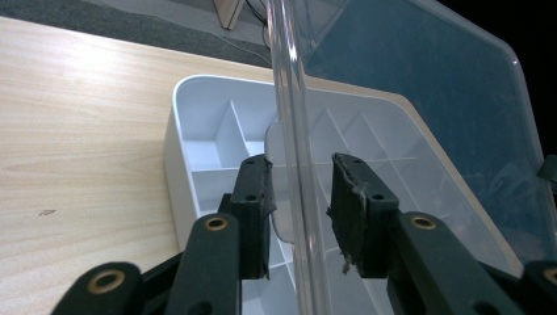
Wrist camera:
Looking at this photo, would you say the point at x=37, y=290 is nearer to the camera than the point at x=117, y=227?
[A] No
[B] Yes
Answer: B
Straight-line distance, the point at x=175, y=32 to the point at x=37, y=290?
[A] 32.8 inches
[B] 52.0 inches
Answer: B
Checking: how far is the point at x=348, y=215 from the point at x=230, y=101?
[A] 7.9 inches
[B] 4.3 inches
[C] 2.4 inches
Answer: A
